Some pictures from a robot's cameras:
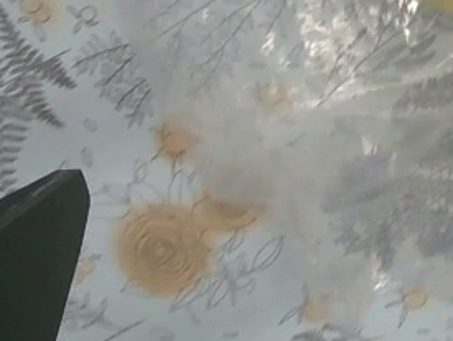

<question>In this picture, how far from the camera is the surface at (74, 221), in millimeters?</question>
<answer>150 mm.</answer>
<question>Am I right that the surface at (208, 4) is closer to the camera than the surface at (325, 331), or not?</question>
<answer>Yes.</answer>
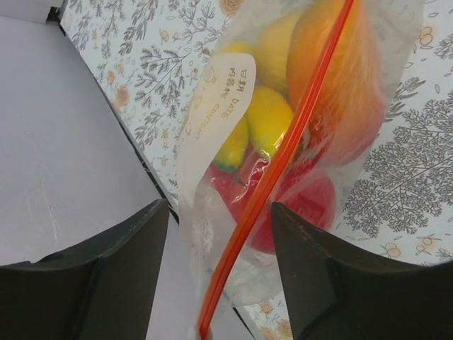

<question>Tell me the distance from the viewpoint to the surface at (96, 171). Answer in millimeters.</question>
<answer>426 mm.</answer>
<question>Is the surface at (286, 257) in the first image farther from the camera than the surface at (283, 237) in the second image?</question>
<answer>Yes.</answer>
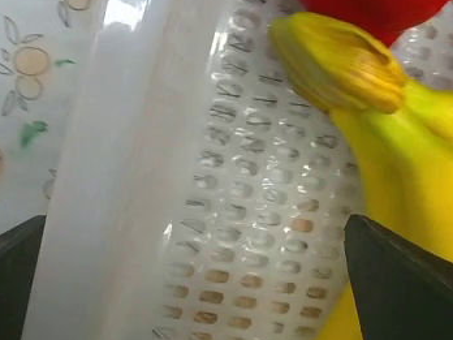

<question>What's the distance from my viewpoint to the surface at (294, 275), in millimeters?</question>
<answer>228 mm.</answer>
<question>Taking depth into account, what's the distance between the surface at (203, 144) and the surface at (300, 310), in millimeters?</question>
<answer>87 mm.</answer>
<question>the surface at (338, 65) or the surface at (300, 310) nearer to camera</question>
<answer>The surface at (338, 65).</answer>
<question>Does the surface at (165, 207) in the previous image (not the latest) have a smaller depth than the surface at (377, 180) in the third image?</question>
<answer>Yes.</answer>
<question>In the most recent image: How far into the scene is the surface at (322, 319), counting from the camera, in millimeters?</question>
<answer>235 mm.</answer>
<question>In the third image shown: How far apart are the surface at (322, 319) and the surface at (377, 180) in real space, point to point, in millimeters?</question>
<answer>79 mm.</answer>
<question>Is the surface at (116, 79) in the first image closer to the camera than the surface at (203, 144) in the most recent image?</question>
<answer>No.</answer>
